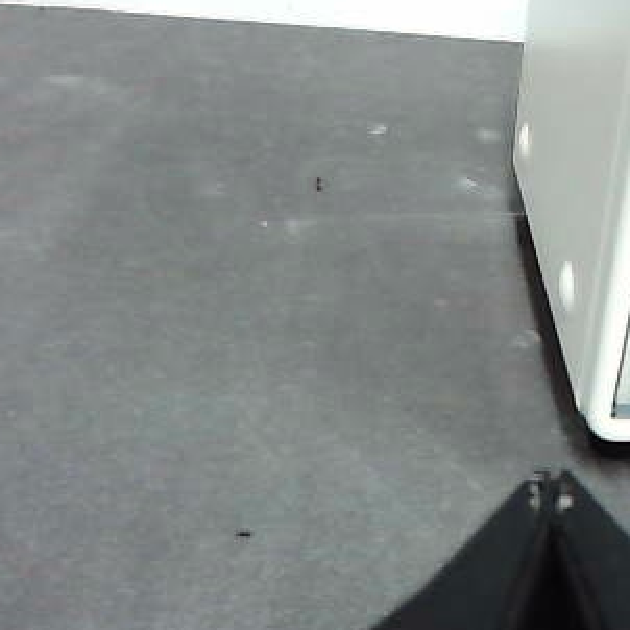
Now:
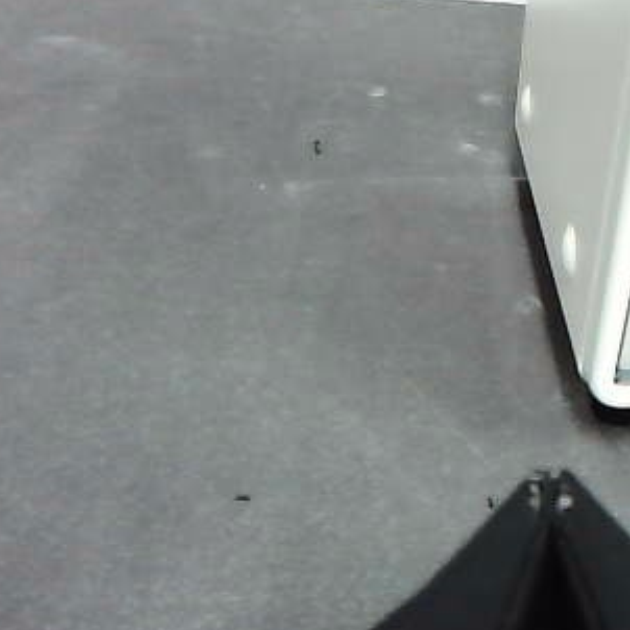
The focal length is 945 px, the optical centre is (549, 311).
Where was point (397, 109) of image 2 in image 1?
[397, 146]
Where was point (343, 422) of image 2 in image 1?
[343, 457]
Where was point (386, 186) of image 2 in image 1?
[387, 223]
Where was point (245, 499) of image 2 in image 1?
[246, 536]
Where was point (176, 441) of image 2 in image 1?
[178, 477]
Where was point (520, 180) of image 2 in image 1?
[518, 216]
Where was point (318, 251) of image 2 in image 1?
[319, 287]
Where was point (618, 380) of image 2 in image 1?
[616, 414]
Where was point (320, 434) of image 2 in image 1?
[320, 470]
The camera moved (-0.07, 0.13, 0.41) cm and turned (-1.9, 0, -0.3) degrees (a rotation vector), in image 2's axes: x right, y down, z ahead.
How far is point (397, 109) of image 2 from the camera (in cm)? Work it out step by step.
Same point in image 1: (397, 146)
Lens distortion: small
Without the rotation = (397, 146) rotated by (1.9, 0, 0.3) degrees = (397, 113)
Parallax in y = 113 − 109 = 4 px, too small to triangulate
Depth ≈ 51.9 cm
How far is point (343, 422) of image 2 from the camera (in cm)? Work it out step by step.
Same point in image 1: (343, 457)
Lens distortion: small
Without the rotation = (343, 457) rotated by (1.9, 0, 0.3) degrees = (343, 424)
Parallax in y = 424 − 422 = 2 px, too small to triangulate
Depth ≈ 30.4 cm
